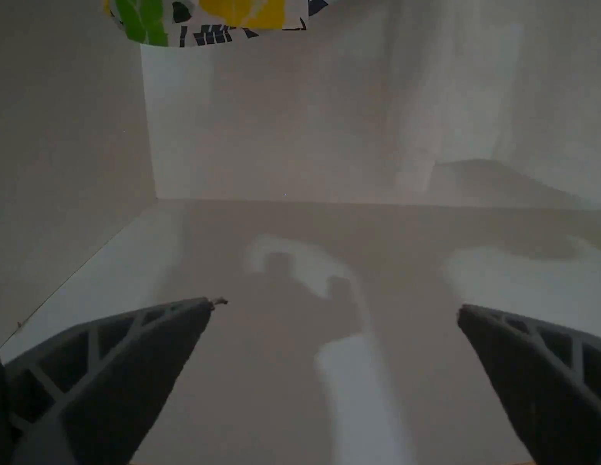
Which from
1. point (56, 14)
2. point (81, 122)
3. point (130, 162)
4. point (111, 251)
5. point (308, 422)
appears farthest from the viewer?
point (130, 162)

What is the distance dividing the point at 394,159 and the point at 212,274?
15.31 inches

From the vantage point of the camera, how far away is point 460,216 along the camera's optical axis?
66.7cm

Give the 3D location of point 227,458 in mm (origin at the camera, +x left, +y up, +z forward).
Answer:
(53, -161, 264)

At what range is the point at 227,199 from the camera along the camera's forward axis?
723mm

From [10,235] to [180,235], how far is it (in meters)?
0.248

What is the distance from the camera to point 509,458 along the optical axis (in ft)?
0.818

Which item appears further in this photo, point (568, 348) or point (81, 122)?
point (81, 122)

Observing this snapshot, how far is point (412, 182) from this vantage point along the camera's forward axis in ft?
2.270

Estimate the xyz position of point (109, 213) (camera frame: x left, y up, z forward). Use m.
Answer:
(0.286, 0.026, 0.561)

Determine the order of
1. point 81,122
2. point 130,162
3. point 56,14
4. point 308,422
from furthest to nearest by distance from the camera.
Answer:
point 130,162
point 81,122
point 56,14
point 308,422

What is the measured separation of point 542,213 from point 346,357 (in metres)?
0.557

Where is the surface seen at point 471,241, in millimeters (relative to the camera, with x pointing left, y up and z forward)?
(-271, -17, 574)

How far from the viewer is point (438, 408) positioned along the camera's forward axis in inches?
11.71

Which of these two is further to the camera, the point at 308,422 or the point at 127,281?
the point at 127,281

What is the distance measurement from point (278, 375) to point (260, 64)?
0.495 metres

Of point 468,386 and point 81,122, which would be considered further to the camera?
point 81,122

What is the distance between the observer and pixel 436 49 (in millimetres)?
570

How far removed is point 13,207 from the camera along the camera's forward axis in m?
0.363

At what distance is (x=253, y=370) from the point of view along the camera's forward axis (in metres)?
0.342

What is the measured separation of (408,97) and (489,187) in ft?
0.797

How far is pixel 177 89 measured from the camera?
2.087 ft

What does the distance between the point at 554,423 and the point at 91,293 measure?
48.1 cm
